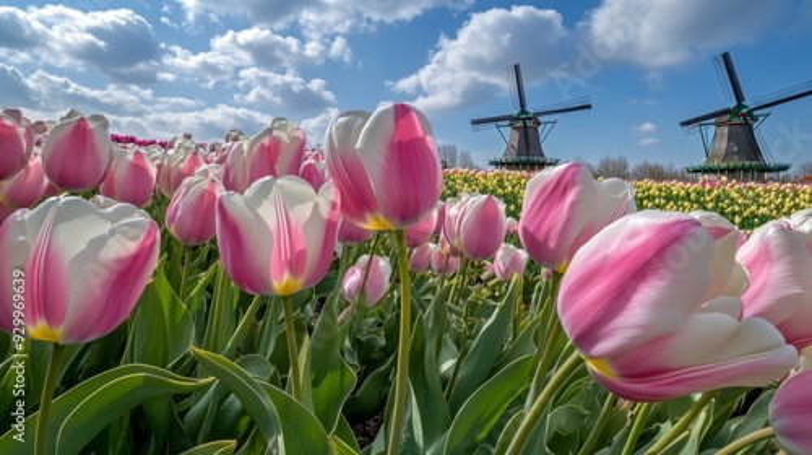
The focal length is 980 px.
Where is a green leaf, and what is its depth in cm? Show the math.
Location: (327, 369)
Endpoints: (327, 303), (330, 433)
Apparent size = √((330 - 327)² + (433 - 303)²) = 130 px
Actual size ≈ 7.4 cm
Distance = focal length × actual size / apparent size = 980 × 7.4 / 130 = 55.8 cm
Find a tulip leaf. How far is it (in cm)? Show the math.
Location: (484, 351)
Endpoints: (452, 413), (518, 280)
Apparent size = √((518 - 452)² + (413 - 280)²) = 148 px
Actual size ≈ 9.8 cm
Distance = focal length × actual size / apparent size = 980 × 9.8 / 148 = 64.9 cm
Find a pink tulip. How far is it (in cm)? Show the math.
Location: (663, 314)
Endpoints: (574, 257), (770, 381)
Apparent size = √((770 - 574)² + (381 - 257)²) = 232 px
Actual size ≈ 8.5 cm
Distance = focal length × actual size / apparent size = 980 × 8.5 / 232 = 35.9 cm
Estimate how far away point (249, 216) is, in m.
0.434
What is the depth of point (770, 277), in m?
0.381
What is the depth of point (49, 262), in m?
0.392
